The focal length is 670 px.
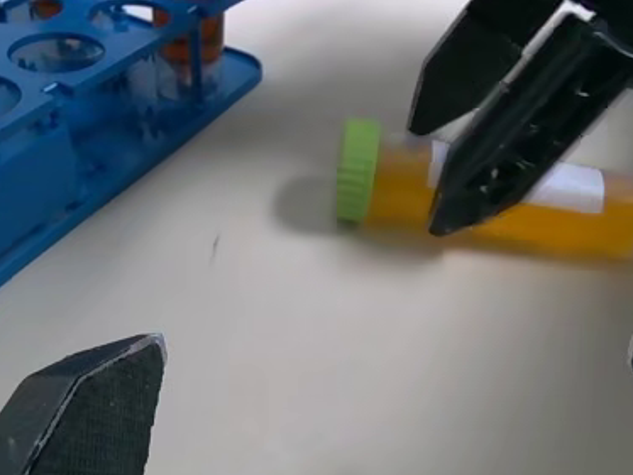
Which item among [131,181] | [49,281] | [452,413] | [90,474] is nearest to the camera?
[90,474]

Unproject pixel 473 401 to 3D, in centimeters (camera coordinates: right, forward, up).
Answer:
(4.2, 17.4, -4.4)

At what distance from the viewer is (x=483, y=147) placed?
0.19 meters

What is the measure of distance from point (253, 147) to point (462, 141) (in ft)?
0.31

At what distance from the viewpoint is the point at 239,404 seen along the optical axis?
0.17 m

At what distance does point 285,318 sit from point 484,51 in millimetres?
118

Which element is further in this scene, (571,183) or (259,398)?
(571,183)

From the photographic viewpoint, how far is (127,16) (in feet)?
0.83

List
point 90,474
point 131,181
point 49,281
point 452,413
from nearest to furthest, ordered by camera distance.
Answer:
point 90,474 < point 452,413 < point 49,281 < point 131,181

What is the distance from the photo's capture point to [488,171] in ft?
0.63

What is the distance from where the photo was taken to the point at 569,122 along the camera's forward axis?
0.597 feet

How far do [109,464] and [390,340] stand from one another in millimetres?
121

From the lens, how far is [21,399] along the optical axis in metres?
0.07

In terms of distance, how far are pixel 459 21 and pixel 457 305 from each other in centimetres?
10.0

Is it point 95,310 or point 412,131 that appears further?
point 412,131

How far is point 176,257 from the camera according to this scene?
0.21m

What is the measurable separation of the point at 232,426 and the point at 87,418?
9.4 centimetres

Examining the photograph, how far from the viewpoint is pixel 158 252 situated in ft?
0.70

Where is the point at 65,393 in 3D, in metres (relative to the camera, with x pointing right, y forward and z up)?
(-0.027, 0.072, -0.017)

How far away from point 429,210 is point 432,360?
5.2 centimetres

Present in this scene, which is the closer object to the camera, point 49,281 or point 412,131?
point 49,281

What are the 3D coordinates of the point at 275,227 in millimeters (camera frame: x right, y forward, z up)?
(-14, 227, 3)

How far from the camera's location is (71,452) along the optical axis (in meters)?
0.07
